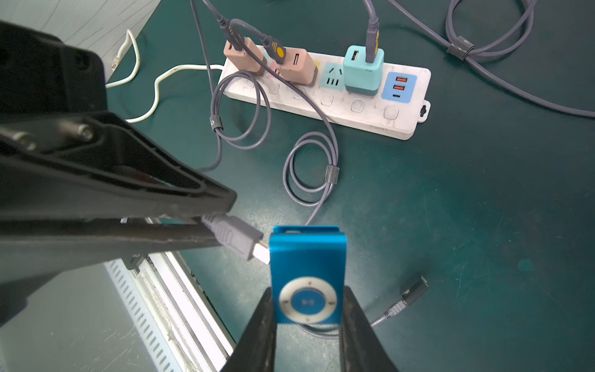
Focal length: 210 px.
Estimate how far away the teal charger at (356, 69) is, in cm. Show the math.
True size ≈ 4.3 cm
Endpoints: (343, 67), (382, 73)
Apparent size = √((382 − 343)² + (73 − 67)²) = 39 px
Depth = focal length × true size ÷ apparent size = 210 × 4.3 ÷ 39 = 23.2 cm
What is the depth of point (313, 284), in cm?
7.9
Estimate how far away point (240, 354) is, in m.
0.06
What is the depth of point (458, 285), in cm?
23.8
